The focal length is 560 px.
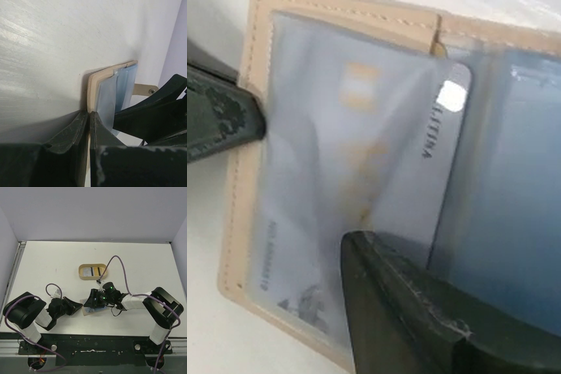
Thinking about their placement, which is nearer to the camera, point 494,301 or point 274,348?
point 494,301

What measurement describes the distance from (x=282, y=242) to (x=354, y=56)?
67 mm

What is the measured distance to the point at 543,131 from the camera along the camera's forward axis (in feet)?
0.418

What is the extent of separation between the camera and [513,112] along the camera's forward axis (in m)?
0.130

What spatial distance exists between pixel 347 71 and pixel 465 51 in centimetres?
3.4

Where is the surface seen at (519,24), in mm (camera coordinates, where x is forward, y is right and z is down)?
(125, 30, -34)

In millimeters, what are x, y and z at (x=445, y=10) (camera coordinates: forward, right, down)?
(134, 16, -41)

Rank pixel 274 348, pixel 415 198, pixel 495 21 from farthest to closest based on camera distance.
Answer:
pixel 274 348 → pixel 415 198 → pixel 495 21

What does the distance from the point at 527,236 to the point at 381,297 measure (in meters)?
0.042

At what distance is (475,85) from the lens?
134 mm

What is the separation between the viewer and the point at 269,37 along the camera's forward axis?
6.57 inches

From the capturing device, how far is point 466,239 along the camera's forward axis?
0.472 feet

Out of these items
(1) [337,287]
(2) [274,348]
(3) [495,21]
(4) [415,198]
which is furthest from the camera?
(2) [274,348]

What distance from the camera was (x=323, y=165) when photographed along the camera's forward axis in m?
0.166

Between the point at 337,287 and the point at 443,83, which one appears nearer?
the point at 443,83

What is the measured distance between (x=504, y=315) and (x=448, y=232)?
53 mm

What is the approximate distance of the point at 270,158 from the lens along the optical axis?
177mm

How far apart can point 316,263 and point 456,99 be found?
0.228ft

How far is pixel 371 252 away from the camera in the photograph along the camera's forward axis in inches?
4.93

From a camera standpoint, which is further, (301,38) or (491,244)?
(301,38)

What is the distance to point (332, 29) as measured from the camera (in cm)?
15.4

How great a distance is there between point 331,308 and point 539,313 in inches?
2.53

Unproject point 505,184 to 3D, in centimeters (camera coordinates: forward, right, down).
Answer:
(13.5, 2.9, -0.1)
